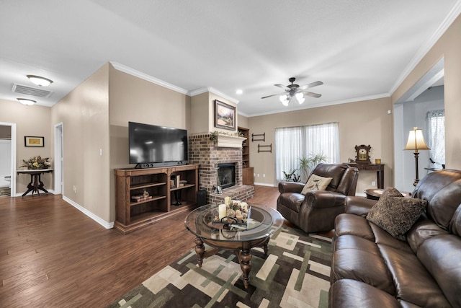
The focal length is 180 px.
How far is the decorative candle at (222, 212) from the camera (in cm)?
187.8
